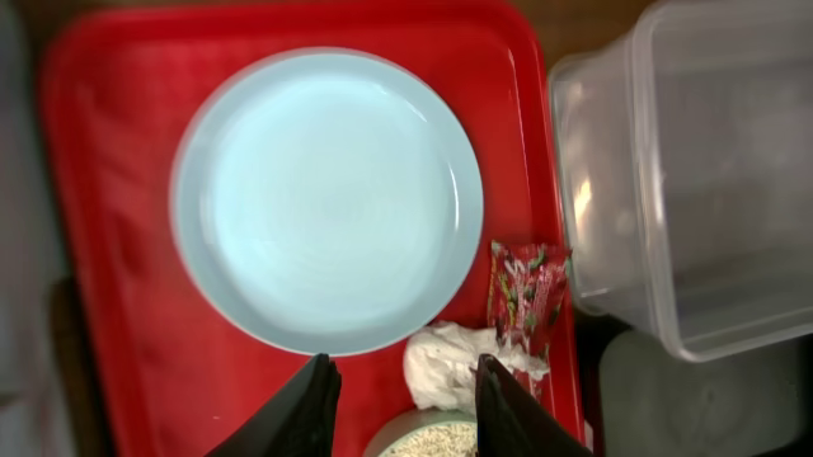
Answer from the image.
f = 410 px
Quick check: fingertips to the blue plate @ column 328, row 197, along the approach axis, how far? Approximately 0.18 m.
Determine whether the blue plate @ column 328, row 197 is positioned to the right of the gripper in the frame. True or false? False
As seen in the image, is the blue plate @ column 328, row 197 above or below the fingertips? Above.
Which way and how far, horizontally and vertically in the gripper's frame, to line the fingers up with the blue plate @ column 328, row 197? 0.05 m to the left, 0.03 m down.
